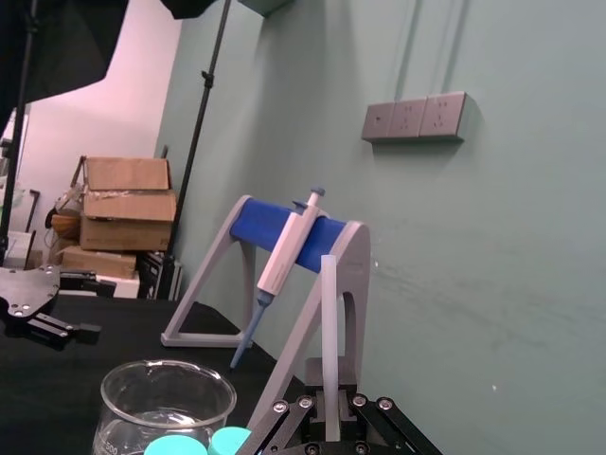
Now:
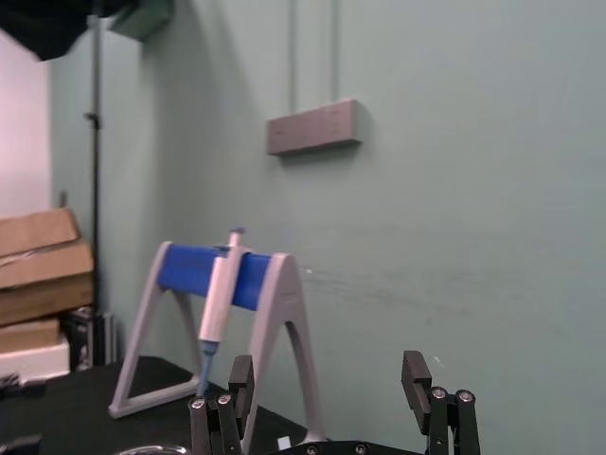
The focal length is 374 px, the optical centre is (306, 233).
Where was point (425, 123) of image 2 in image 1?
[543, 130]
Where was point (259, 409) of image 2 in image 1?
[296, 379]
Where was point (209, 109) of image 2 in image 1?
[314, 87]
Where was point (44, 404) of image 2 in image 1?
[110, 316]
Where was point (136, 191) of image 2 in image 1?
[229, 156]
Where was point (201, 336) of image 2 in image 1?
[258, 286]
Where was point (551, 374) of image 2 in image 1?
out of view
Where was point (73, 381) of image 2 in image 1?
[138, 304]
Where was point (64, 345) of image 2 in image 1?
[136, 281]
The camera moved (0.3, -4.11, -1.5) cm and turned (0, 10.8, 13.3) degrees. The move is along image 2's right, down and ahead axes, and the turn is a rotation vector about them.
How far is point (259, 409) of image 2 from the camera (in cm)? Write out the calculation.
In image 1: (296, 379)
Lens distortion: small
Without the rotation = (296, 379) rotated by (0, -10.8, -13.3) degrees = (260, 388)
Shift in y = 388 − 409 = -21 px
Pixels from centre = 388 − 233 = 155 px
Depth = (focal length × move down − pixels from centre × move ahead) / shift = (374 × (-4.11) − 155 × (-1.5)) / (-21) = (-1537.14 − (-232.5)) / (-21) = -1304.64 / (-21) = 62.1 cm
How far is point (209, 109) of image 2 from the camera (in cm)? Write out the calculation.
In image 1: (314, 87)
Lens distortion: small
Without the rotation = (314, 87) rotated by (0, -10.8, -13.3) degrees = (209, 94)
Shift in y = 94 − 109 = -15 px
Pixels from centre = 94 − 233 = -139 px
Depth = (focal length × move down − pixels from centre × move ahead) / shift = (374 × (-4.11) − (-139) × (-1.5)) / (-15) = (-1537.14 − 208.5) / (-15) = -1745.64 / (-15) = 116.4 cm
